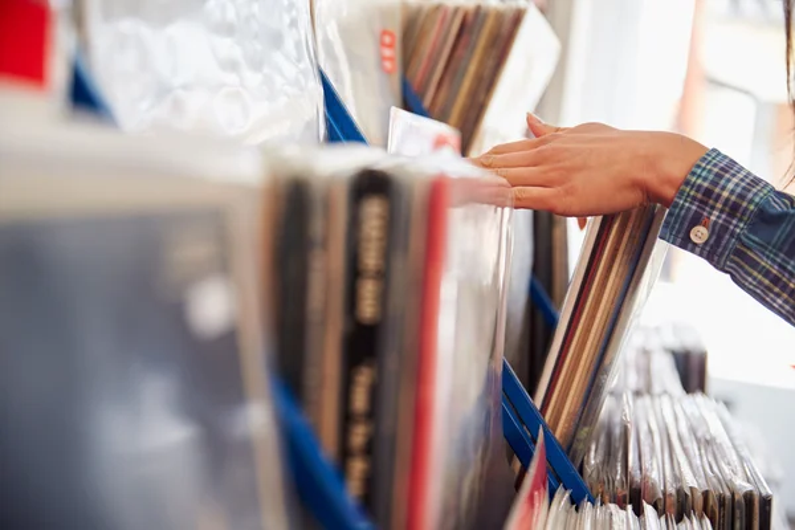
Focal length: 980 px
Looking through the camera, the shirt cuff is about 83.1cm away.
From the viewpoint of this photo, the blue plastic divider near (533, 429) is 76.1cm away.
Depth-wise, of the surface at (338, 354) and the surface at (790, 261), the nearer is the surface at (338, 354).
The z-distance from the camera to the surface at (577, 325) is 79.2cm.
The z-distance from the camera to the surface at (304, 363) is 47.1cm.
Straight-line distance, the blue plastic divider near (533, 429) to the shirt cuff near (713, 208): 25.1cm.
